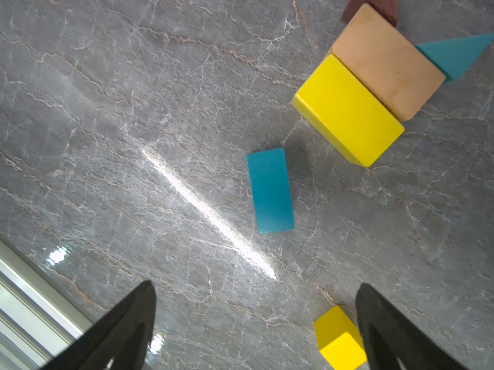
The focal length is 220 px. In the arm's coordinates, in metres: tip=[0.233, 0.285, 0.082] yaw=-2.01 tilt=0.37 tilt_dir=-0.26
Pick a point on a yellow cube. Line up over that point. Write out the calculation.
Yellow cube: pixel (335, 101)
Spot straight below the gripper: (260, 232)
Error right in the picture ≈ 0.044 m
Error up in the picture ≈ 0.087 m
Picture right, in the arm's axes = (cos(yaw), sin(yaw)) = (cos(-2.01), sin(-2.01)) = (-0.425, -0.905)
Picture up, in the arm's axes = (-sin(yaw), cos(yaw)) = (0.905, -0.425)
Move = error right · picture right + error up · picture up = 0.044 · (-0.425, -0.905) + 0.087 · (0.905, -0.425) = (0.060, -0.077) m
Goal = tip + move = (0.233, 0.285) + (0.060, -0.077) = (0.293, 0.208) m
Length of the move = √(0.060² + (-0.077)²) = 0.098 m
Lined up already (within 0.02 m)? 0.098 ≥ 0.02, so no
